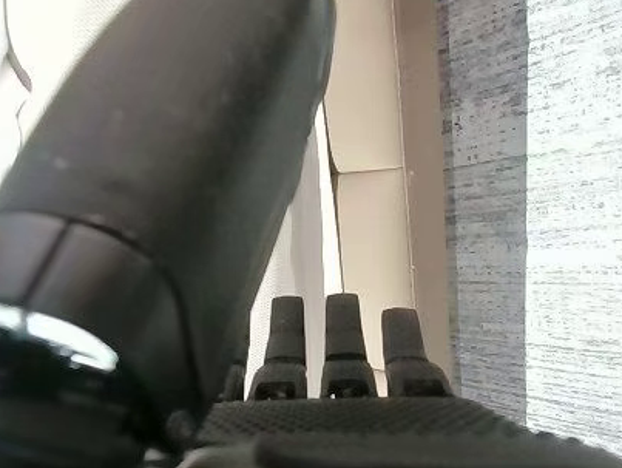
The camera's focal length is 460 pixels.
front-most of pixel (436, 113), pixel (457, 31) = pixel (436, 113)
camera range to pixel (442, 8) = 0.67 m
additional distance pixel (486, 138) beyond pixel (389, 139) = 0.18 m
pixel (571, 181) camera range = 0.63 m
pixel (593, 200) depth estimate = 0.62 m
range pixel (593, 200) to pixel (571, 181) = 0.03 m
